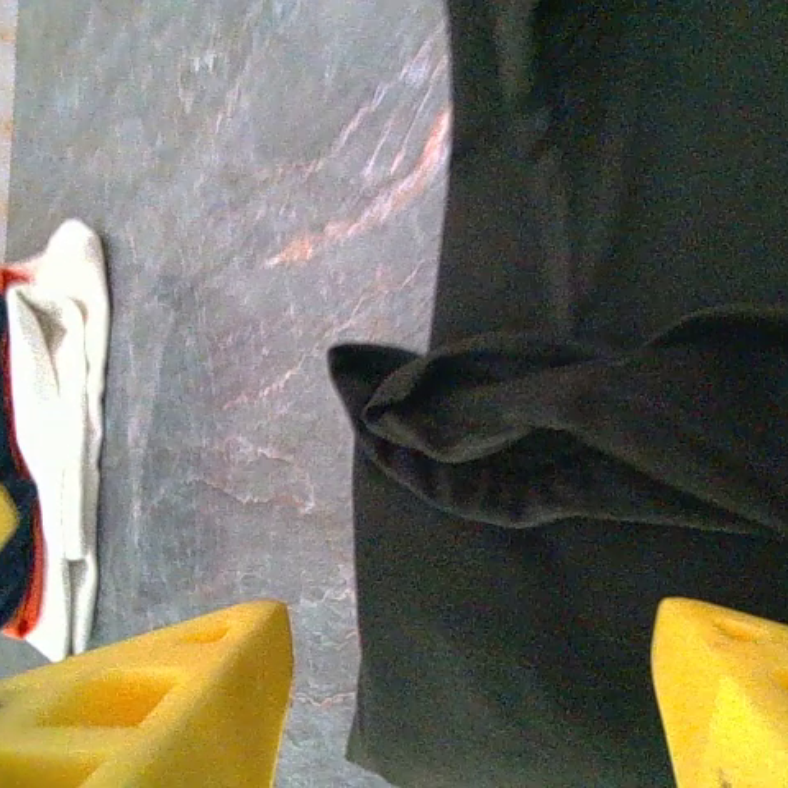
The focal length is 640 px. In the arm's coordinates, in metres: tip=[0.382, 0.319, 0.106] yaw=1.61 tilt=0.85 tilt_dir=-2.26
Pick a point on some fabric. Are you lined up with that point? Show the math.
Fabric: at (59, 312)
Going straight down, the gripper lands at: (637, 570)
Offset right in the image ≈ -0.346 m
Offset up in the image ≈ 0.098 m
Image right, in the arm's axes = (cos(yaw), sin(yaw)) = (cos(1.61), sin(1.61)) = (-0.039, 0.999)
Image up, in the arm's axes = (-sin(yaw), cos(yaw)) = (-0.999, -0.039)
Move = offset right × image right + offset up × image up = -0.346 × (-0.039, 0.999) + 0.098 × (-0.999, -0.039) = (-0.084, -0.349) m
Goal = tip + move = (0.382, 0.319) + (-0.084, -0.349) = (0.298, -0.030) m
Length of the move = √((-0.084)² + (-0.349)²) = 0.359 m
Lined up (within 0.02 m)? 0.359 ≥ 0.02, so no
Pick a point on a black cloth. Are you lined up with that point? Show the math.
Black cloth: at (698, 384)
Going straight down, the gripper lands at: (637, 570)
Offset right in the image ≈ 0.017 m
Offset up in the image ≈ 0.037 m
Image right, in the arm's axes = (cos(yaw), sin(yaw)) = (cos(1.61), sin(1.61)) = (-0.039, 0.999)
Image up, in the arm's axes = (-sin(yaw), cos(yaw)) = (-0.999, -0.039)
Move = offset right × image right + offset up × image up = 0.017 × (-0.039, 0.999) + 0.037 × (-0.999, -0.039) = (-0.038, 0.016) m
Goal = tip + move = (0.382, 0.319) + (-0.038, 0.016) = (0.344, 0.335) m
Length of the move = √((-0.038)² + 0.016²) = 0.041 m
Lined up (within 0.02 m)? 0.041 ≥ 0.02, so no
